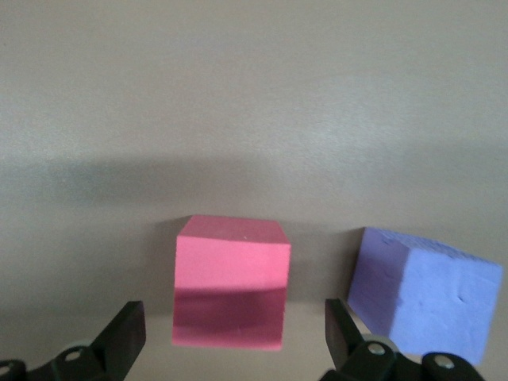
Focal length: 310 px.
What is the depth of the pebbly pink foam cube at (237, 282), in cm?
15.9
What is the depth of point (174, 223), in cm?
21.3
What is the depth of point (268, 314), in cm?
16.3
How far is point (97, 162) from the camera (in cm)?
20.6
